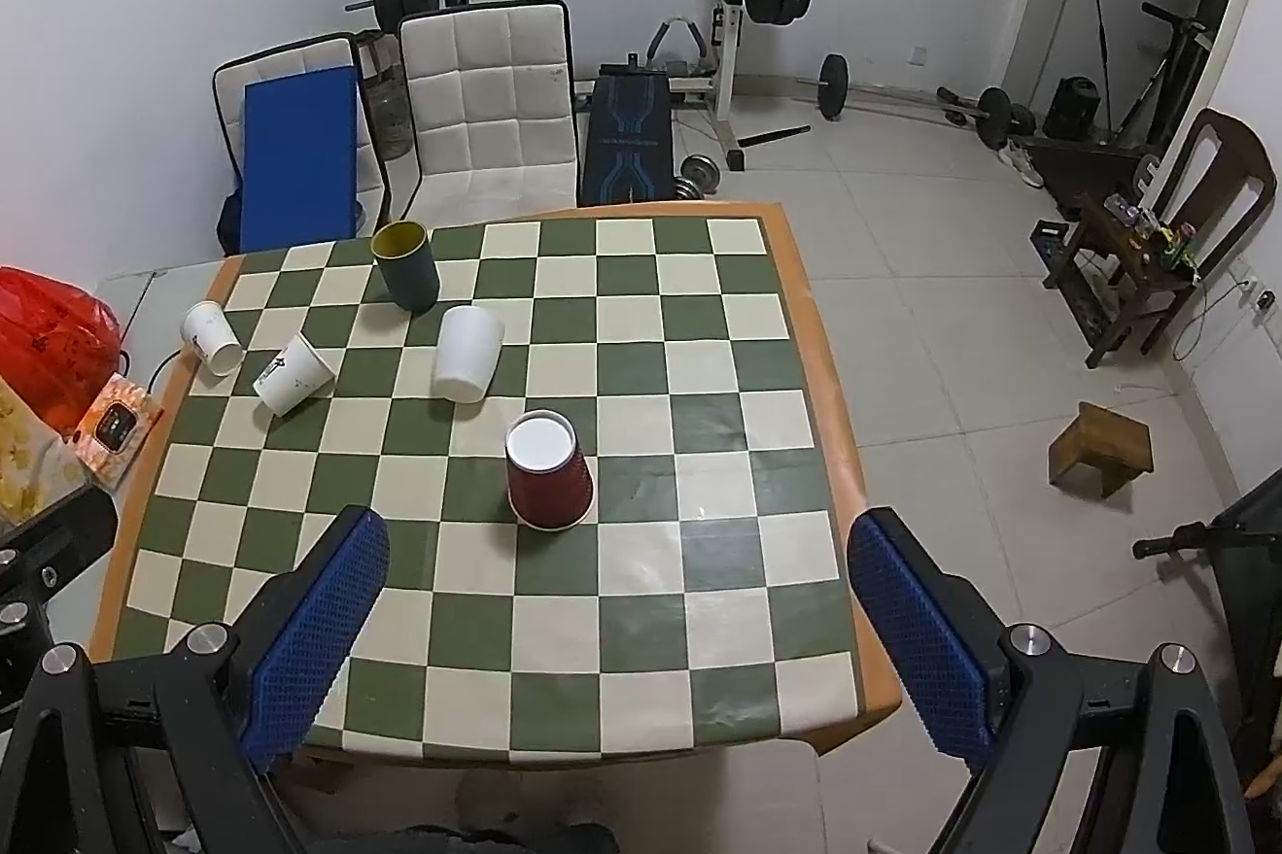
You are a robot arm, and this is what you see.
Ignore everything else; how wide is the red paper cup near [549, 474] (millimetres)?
About 76 millimetres.
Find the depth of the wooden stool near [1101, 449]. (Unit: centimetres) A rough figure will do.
About 116 centimetres.
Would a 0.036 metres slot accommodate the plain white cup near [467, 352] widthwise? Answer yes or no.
No.
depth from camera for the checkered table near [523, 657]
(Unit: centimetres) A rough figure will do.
About 49 centimetres.
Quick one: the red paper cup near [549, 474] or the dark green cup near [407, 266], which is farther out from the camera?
The dark green cup.
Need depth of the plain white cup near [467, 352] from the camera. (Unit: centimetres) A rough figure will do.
About 68 centimetres.
